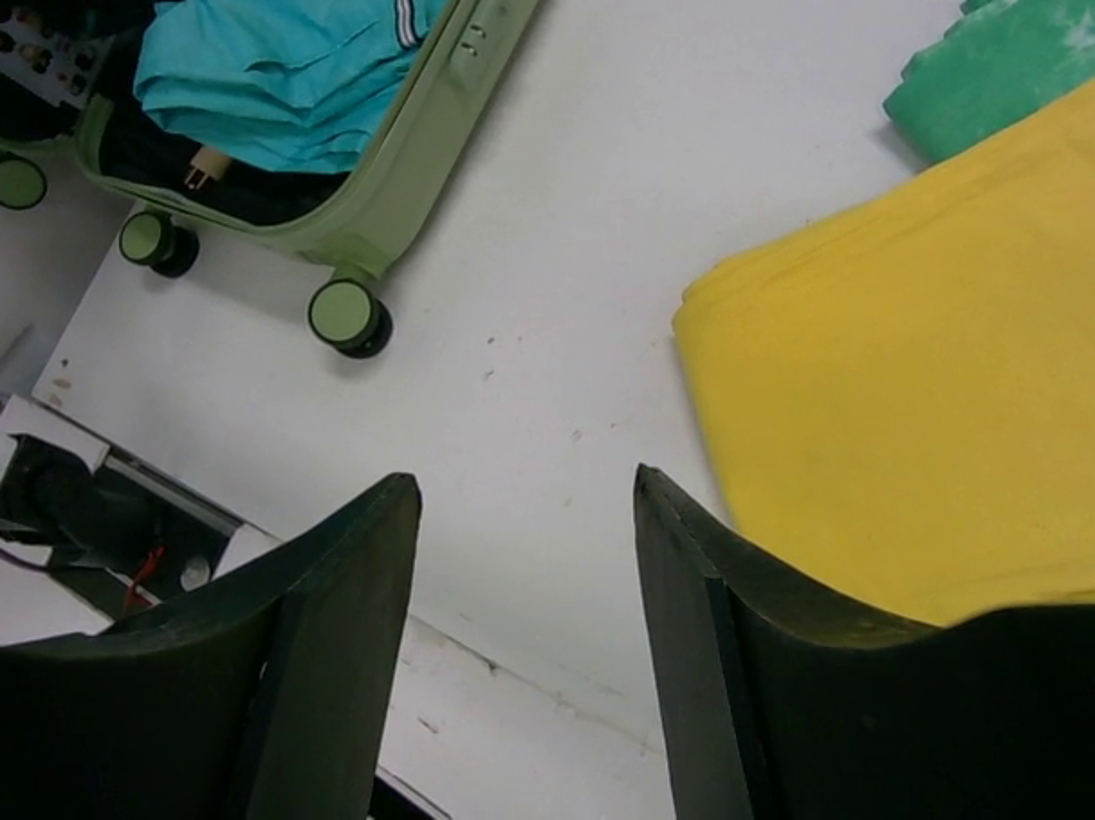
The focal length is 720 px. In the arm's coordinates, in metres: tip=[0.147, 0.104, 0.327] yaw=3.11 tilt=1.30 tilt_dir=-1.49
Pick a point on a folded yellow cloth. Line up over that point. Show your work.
Folded yellow cloth: pixel (910, 334)
Where the gripper would land: (754, 615)
Error right in the image ≈ 0.108 m
Error up in the image ≈ 0.138 m
Image right, in the arm's axes = (cos(yaw), sin(yaw)) = (cos(3.11), sin(3.11)) = (-1.000, 0.032)
Image up, in the arm's axes = (-sin(yaw), cos(yaw)) = (-0.032, -1.000)
Move = error right · image right + error up · image up = 0.108 · (-1.000, 0.032) + 0.138 · (-0.032, -1.000) = (-0.112, -0.135) m
New position = tip + move = (0.147, 0.104) + (-0.112, -0.135) = (0.035, -0.031) m
Distance to move = √((-0.112)² + (-0.135)²) = 0.175 m
Lined up before moving (within 0.02 m)? 0.175 ≥ 0.02, so no
